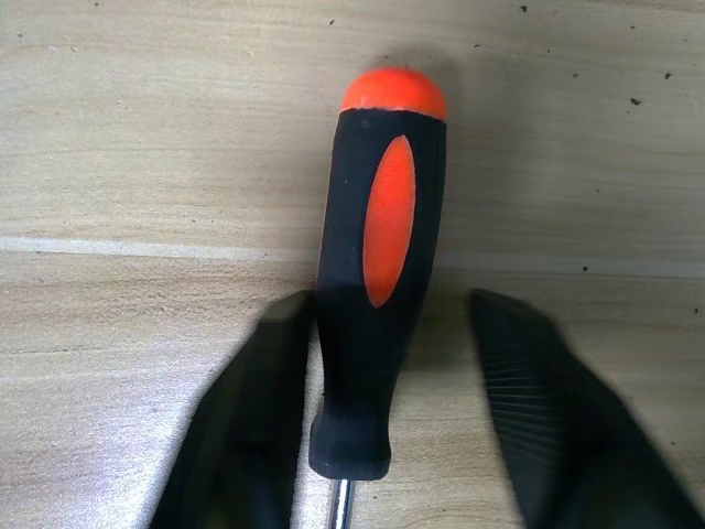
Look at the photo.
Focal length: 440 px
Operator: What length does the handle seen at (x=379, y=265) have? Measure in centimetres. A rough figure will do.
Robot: 9
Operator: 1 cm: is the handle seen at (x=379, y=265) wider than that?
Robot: Yep
